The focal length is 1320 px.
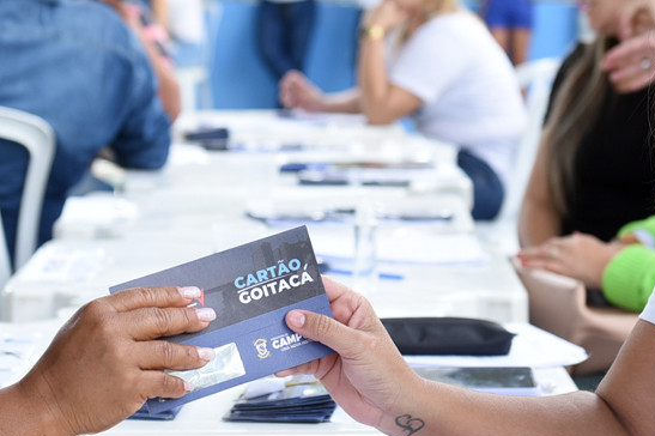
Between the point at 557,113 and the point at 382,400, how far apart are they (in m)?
2.20

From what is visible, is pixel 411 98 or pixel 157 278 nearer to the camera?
pixel 157 278

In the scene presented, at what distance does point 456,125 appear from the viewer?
539 centimetres

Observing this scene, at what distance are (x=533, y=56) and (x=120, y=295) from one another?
9706 millimetres

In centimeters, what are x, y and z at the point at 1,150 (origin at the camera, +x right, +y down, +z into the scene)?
(-97, -20, 392)

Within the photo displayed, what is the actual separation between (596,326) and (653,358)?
1222 mm

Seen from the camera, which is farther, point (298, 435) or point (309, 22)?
point (309, 22)

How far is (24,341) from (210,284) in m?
0.94

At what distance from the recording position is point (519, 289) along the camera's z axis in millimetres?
2685

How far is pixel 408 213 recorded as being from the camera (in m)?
3.55

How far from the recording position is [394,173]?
407 cm

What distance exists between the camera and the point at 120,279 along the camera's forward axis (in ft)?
8.97

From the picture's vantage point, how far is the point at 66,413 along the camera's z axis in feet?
4.54

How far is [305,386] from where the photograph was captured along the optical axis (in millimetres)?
2046

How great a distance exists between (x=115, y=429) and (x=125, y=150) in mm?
2307

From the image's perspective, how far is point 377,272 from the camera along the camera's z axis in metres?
2.86

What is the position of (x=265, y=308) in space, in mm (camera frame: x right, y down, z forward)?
(-71, 103, 1520)

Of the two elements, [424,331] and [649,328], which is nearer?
[649,328]

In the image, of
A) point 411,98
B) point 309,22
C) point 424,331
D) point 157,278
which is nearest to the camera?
point 157,278

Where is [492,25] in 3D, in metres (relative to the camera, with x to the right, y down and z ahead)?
(1.33, -1.55, 10.67)

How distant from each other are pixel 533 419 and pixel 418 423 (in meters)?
0.16

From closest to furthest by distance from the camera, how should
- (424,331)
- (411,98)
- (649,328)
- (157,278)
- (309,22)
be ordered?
(157,278) → (649,328) → (424,331) → (411,98) → (309,22)

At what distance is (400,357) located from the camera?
171 centimetres
